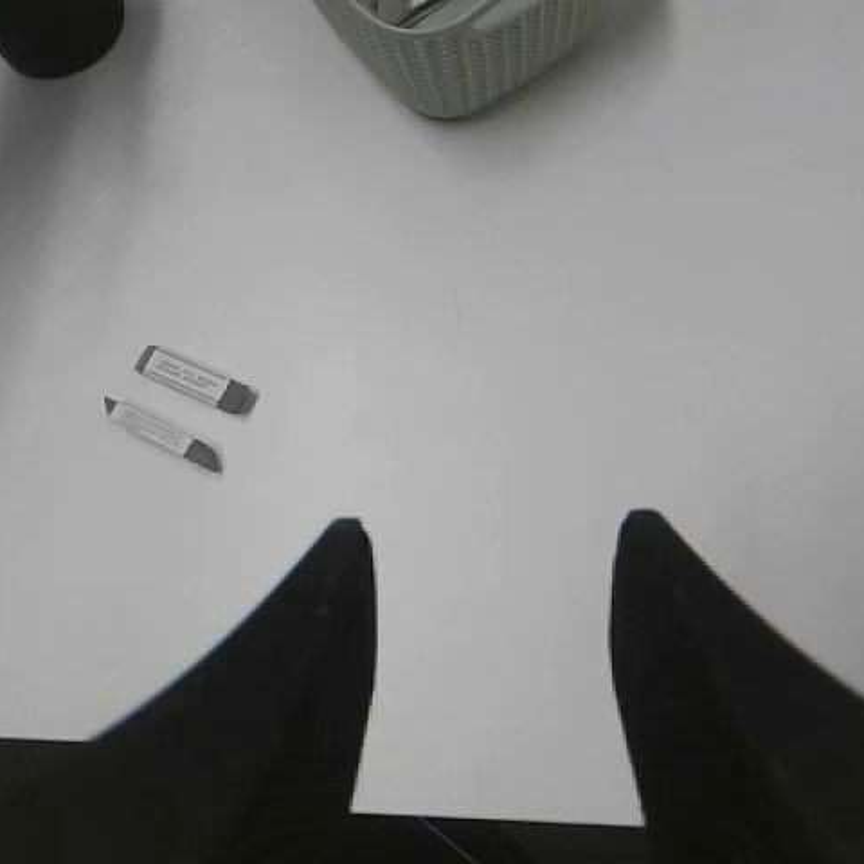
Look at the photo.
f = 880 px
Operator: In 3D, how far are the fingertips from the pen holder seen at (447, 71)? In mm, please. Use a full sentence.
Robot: From the end effector fingertips to the pen holder seen at (447, 71) it is 356 millimetres.
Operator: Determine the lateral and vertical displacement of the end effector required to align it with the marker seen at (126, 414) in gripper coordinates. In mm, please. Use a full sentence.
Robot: The in-plane displacement from the gripper axis to the marker seen at (126, 414) amounts to 175 millimetres left and 114 millimetres down.
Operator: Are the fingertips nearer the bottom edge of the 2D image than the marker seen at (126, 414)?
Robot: Yes.
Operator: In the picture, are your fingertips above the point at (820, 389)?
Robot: No.
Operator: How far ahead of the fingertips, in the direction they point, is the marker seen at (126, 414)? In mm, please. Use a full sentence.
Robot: Along where the gripper points, the separation between its tips and the marker seen at (126, 414) is 298 millimetres.
